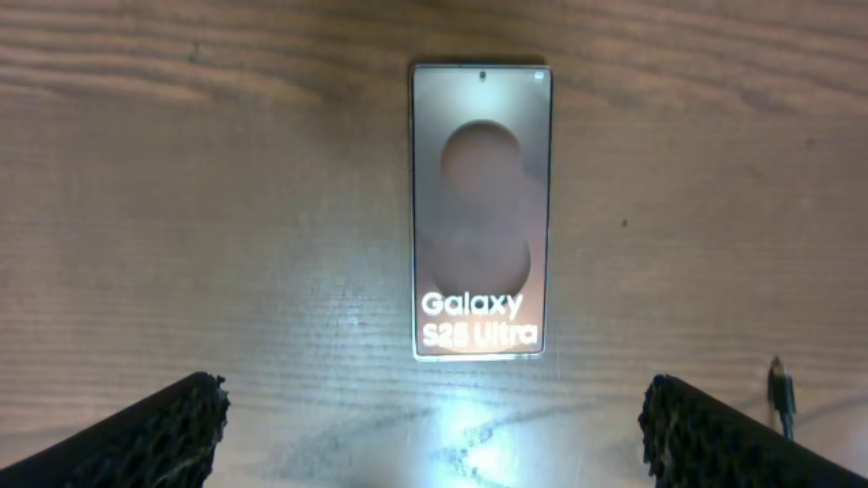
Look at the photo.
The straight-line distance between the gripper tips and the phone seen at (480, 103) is 17.7 centimetres.
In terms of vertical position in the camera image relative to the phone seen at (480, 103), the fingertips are further down.
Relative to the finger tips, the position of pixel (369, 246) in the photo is higher.
